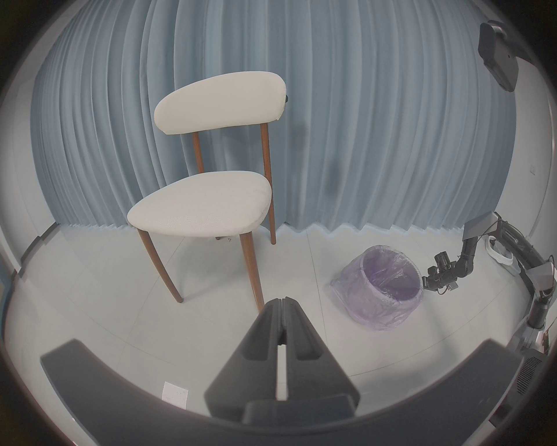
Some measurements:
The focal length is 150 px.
**Question:** Estimate the camera's range to the spot at 178,131. (Unit: centimetres) Answer in a sentence.
**Answer:** Relative to the camera, the spot at 178,131 sits at a depth of 44.6 centimetres.

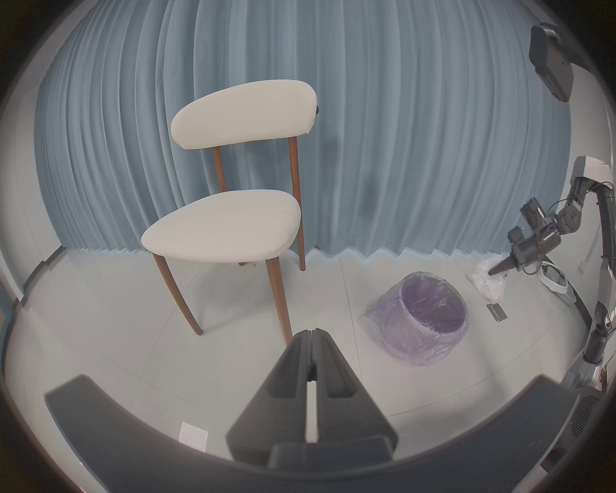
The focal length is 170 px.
**Question:** Estimate the camera's range to the spot at 303,148. (Unit: centimetres) Answer in a sentence.
**Answer:** Relative to the camera, the spot at 303,148 sits at a depth of 61.4 centimetres.

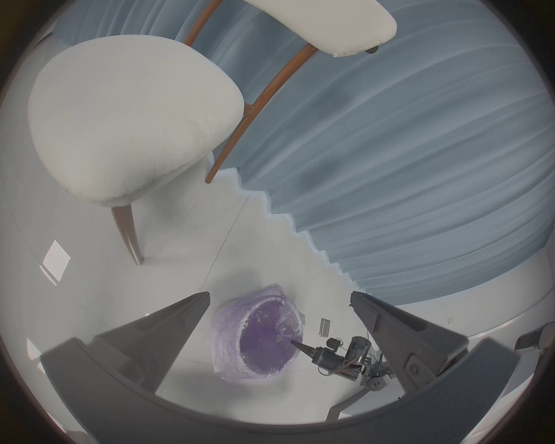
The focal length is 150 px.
**Question:** Estimate the camera's range to the spot at 140,247. (Unit: centimetres) Answer in a sentence.
**Answer:** Relative to the camera, the spot at 140,247 sits at a depth of 37.5 centimetres.

